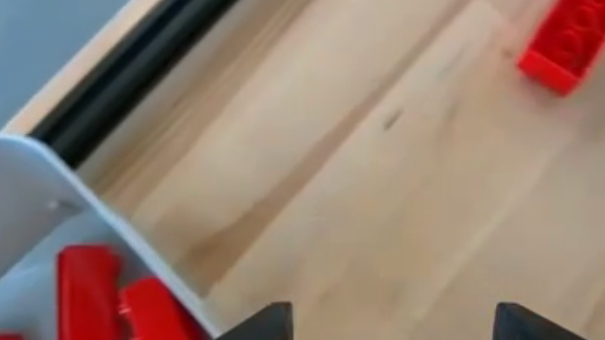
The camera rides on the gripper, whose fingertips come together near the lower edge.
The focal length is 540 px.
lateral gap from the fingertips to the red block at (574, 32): right: 10.0 centimeters
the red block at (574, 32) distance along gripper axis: 18.9 centimeters
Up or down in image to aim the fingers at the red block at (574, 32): up
